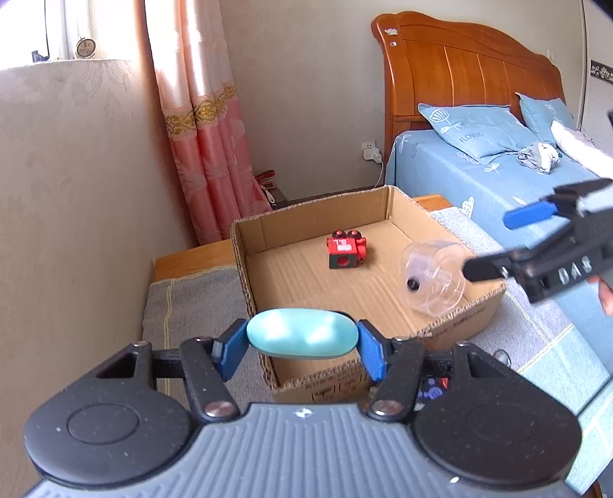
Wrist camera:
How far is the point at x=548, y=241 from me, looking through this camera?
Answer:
About 117 mm.
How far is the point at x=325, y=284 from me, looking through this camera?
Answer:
About 354 mm.
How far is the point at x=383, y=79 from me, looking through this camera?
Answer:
About 1205 mm.
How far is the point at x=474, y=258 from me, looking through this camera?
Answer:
About 166 mm.
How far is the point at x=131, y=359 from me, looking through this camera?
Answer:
About 81 mm.
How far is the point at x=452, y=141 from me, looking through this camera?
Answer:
About 1037 mm.
